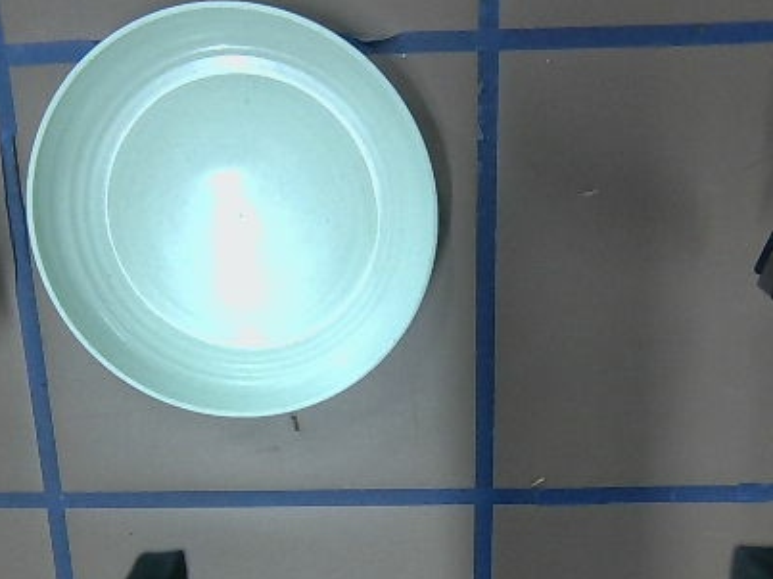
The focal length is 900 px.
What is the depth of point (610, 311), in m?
0.460
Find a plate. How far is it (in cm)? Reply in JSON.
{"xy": [234, 196], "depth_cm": 44.2}
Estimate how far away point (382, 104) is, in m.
0.417
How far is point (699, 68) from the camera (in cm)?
42.6
